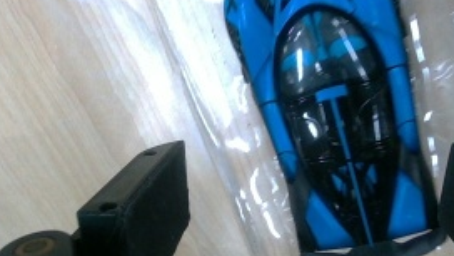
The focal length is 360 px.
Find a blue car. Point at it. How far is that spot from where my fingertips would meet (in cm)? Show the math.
Where the fingertips would meet: at (306, 169), depth: about 11.2 cm
Blue car: at (316, 29), depth: about 13.9 cm
Forward = object depth - fingertip depth = 13.9 - 11.2 = 2.7 cm
Right of the fingertips: about 0.6 cm
Down from the fingertips: about -5.2 cm
Total distance = sqrt(forward^2 + right^2 + down^2) = sqrt(2.7^2 + 0.6^2 + (-5.2)^2) = 5.9 cm
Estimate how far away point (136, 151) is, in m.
0.195
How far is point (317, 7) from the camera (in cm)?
13.7
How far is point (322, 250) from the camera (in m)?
0.176
